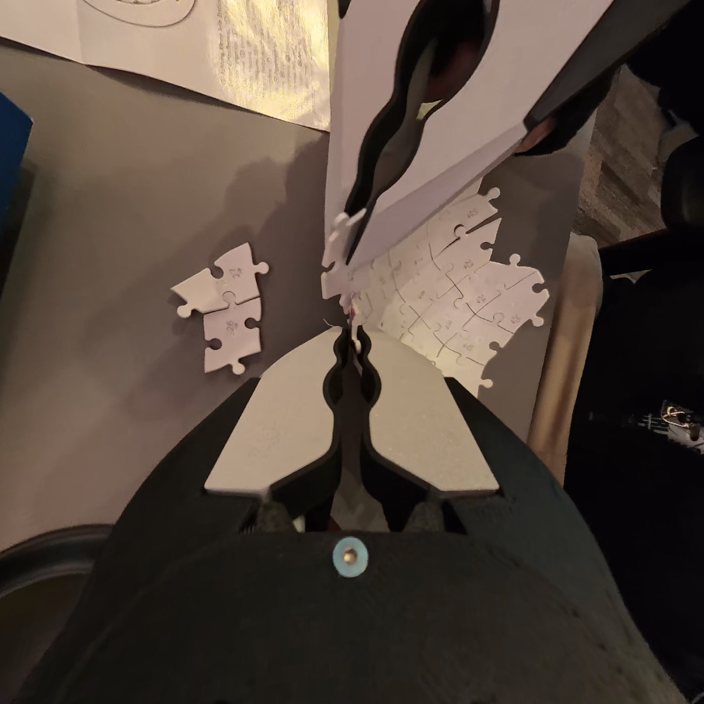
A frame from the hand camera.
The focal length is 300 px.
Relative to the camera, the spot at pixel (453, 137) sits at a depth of 0.083 m.
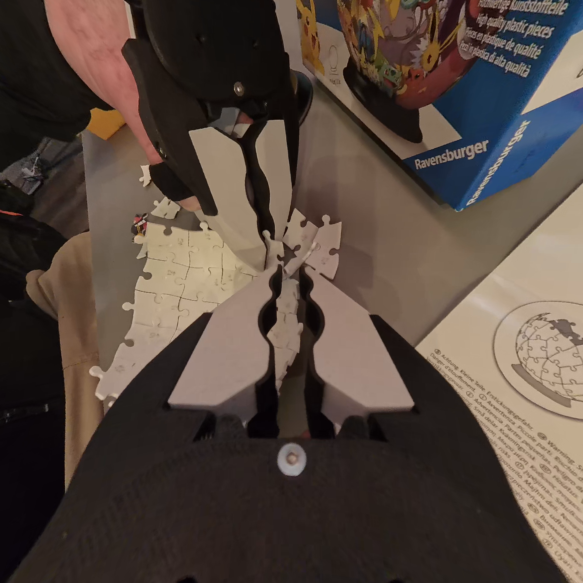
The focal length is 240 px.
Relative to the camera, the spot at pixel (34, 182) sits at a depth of 2.282 m.
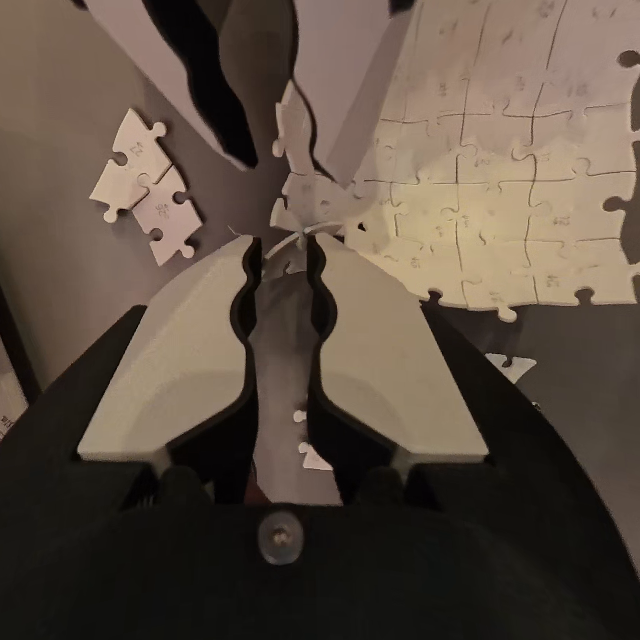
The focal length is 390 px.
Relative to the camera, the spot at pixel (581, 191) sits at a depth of 0.143 m.
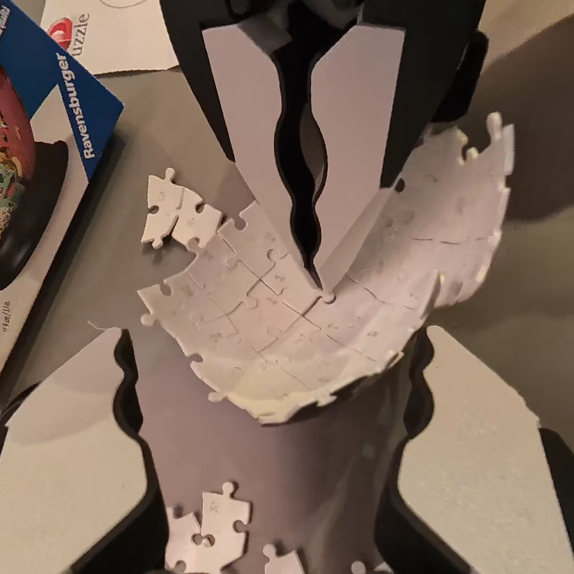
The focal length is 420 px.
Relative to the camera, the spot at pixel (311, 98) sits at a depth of 0.133 m.
